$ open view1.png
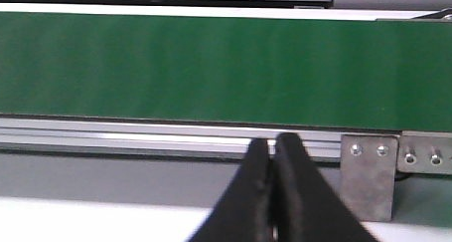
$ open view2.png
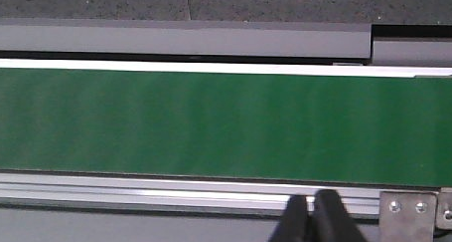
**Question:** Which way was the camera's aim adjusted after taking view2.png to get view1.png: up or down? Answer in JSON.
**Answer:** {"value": "down"}

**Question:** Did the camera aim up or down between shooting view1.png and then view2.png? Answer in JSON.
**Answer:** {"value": "up"}

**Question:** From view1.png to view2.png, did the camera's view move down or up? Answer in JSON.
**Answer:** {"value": "up"}

